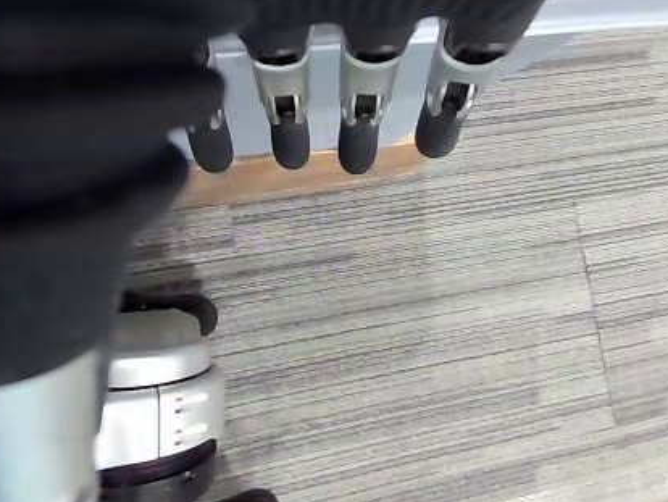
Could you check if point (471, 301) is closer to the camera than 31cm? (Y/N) N
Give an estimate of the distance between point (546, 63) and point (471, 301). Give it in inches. ~14.1in
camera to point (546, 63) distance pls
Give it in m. Close to 0.754m.
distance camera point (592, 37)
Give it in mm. Looks like 773mm.
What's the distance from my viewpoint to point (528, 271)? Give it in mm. Point (528, 271) sits about 736mm away.
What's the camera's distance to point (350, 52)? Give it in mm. Around 123mm.
